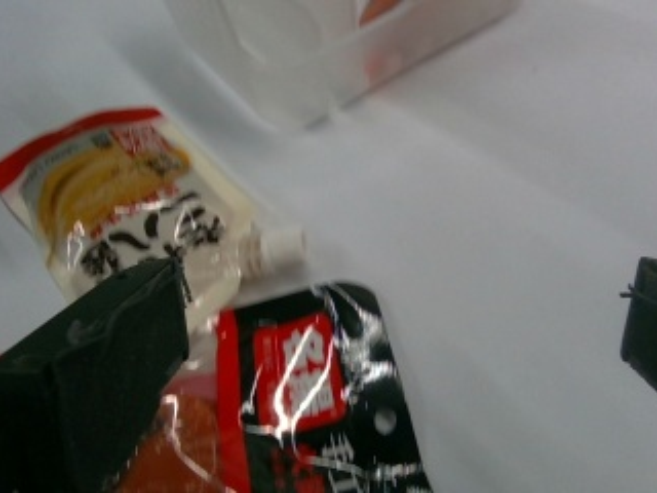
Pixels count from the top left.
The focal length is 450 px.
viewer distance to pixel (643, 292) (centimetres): 7.6
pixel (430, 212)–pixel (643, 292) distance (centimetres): 14.4
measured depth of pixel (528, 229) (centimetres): 20.6
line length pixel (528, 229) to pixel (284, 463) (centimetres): 14.7
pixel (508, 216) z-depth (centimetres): 21.1
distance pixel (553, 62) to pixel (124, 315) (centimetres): 29.0
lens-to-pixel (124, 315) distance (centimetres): 7.0
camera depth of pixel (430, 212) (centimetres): 21.8
